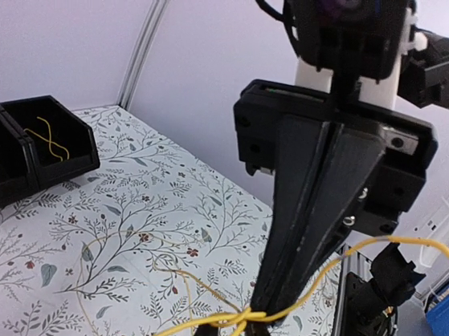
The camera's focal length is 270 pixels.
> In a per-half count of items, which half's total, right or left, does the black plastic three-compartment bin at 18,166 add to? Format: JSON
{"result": "left"}
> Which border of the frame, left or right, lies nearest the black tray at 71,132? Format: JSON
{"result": "left"}
